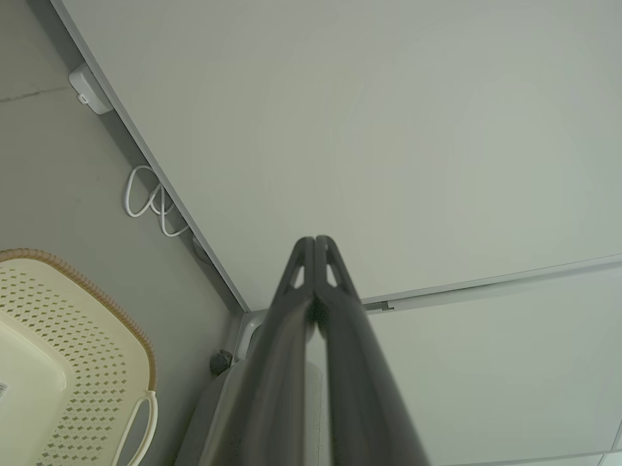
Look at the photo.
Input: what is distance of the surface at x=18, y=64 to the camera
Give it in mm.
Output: 530
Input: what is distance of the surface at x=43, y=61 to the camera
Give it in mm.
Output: 577
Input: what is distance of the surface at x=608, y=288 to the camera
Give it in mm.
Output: 792
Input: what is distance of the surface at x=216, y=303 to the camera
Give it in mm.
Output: 960
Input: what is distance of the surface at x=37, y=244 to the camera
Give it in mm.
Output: 514
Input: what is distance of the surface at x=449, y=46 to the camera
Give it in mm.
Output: 534
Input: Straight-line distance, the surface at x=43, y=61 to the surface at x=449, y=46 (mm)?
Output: 746
